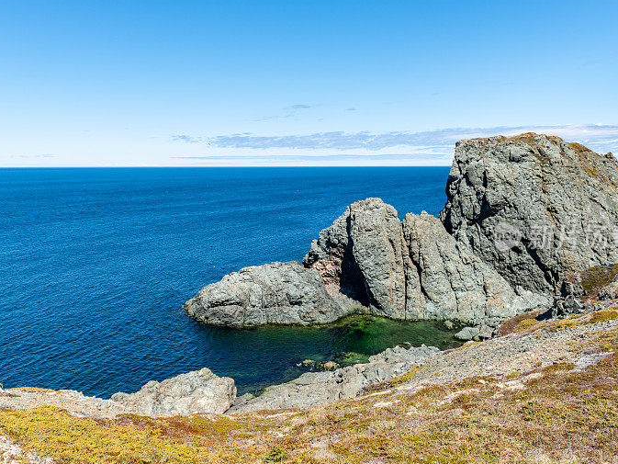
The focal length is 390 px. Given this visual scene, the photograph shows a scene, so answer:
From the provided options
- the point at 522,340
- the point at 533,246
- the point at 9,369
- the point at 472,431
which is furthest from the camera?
the point at 533,246

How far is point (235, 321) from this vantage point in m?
74.0

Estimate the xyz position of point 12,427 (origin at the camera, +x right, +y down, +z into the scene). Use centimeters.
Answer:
(-1849, 1227, 2516)

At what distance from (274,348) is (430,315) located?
30.7 metres

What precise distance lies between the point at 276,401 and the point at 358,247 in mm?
38160

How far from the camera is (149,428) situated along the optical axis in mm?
29974

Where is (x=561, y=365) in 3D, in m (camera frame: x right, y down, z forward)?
(21.39, 11.30, 31.44)

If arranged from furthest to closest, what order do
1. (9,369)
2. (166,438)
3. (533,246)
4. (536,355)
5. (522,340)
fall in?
(533,246), (9,369), (522,340), (536,355), (166,438)

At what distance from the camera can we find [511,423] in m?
23.8

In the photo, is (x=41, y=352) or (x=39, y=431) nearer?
(x=39, y=431)

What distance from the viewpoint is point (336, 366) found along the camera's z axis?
5759cm

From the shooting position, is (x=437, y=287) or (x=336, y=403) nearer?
(x=336, y=403)

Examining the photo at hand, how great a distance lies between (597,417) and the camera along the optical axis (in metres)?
22.1

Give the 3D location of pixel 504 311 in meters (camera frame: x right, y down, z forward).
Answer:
(37.19, 15.06, 71.25)

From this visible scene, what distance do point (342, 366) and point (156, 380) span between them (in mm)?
26139

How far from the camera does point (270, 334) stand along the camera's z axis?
69666 millimetres

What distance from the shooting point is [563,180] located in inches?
2924

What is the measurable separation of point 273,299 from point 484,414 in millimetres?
53086

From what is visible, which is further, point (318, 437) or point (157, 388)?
point (157, 388)

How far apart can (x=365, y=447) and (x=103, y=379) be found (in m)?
44.9

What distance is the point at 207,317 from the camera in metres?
74.0

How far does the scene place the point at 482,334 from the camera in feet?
200

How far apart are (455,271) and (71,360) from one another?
220 ft
